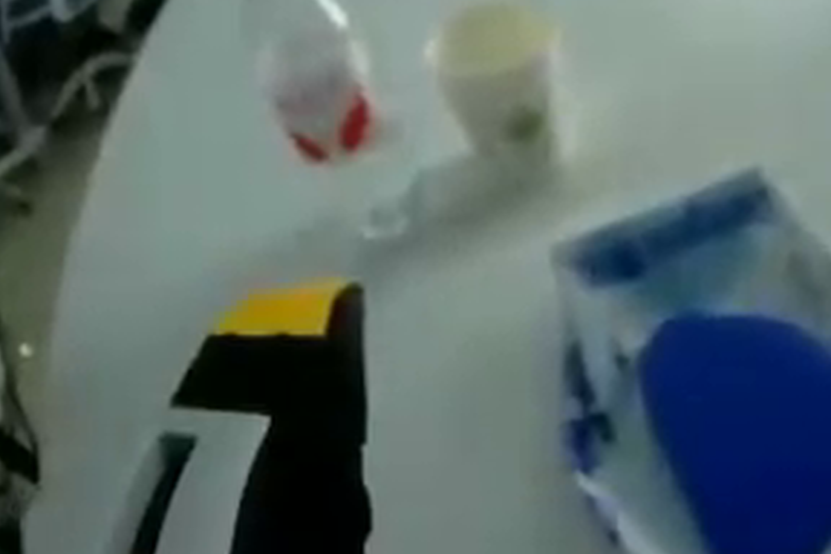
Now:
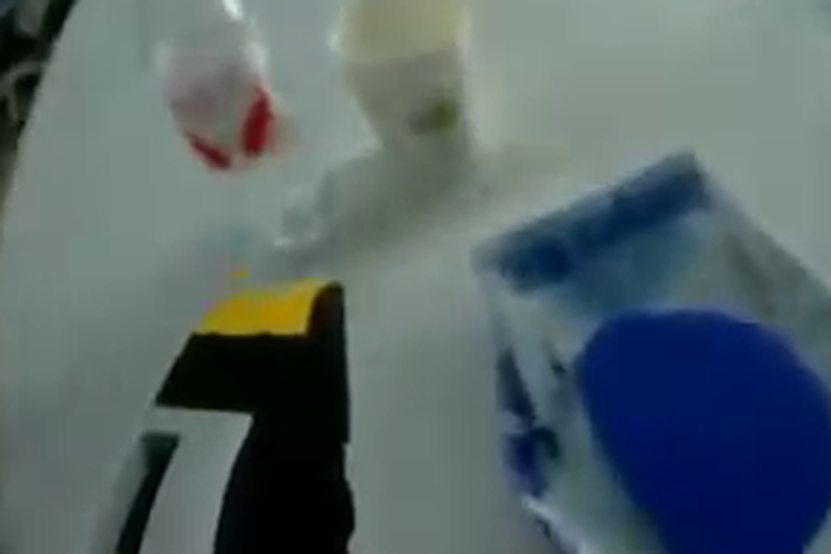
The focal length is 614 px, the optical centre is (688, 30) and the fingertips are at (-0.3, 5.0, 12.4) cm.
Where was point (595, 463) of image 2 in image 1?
[647, 448]
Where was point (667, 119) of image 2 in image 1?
[746, 136]
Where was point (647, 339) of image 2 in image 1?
[705, 338]
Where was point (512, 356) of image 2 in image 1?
[579, 347]
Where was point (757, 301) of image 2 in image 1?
[810, 309]
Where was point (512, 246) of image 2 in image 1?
[589, 247]
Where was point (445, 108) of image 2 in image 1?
[533, 119]
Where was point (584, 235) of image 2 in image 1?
[656, 240]
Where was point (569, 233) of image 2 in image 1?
[642, 238]
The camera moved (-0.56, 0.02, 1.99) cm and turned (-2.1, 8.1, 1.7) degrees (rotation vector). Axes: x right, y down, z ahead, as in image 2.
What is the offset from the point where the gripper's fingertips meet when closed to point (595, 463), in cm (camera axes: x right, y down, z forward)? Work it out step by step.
In image 1: (647, 448)
Lens distortion: too large to triangulate
Estimated depth ≈ 16.4 cm
Right of the camera ≈ -3.0 cm
Down from the camera ≈ 14.3 cm
From the fingertips = (right, down, depth) - fingertips = (-3.0, 14.3, 16.4) - (-0.3, 5.0, 12.4) = (-2.7, 9.3, 4.0) cm
Would closing now pinch that exact spot? no
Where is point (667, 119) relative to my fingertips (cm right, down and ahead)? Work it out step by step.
In image 1: (746, 136)
Lens distortion: small
Corrected for the turn = (746, 136) rotated by (2.1, -8.1, -1.7) degrees = (662, 112)
Shift in y = 112 - 119 = -7 px, too small to triangulate
Estimated depth ≈ 31.2 cm
Right of the camera = (x - centre x) · depth / focal length = (667 - 688) · 31.2 / 614 = -1.1 cm
Down from the camera = (y - centre y) · depth / focal length = (119 - 30) · 31.2 / 614 = 4.5 cm
From the fingertips = (right, down, depth) - fingertips = (-1.1, 4.5, 31.2) - (-0.3, 5.0, 12.4) = (-0.8, -0.5, 18.8) cm
Would closing now pinch that exact spot? no
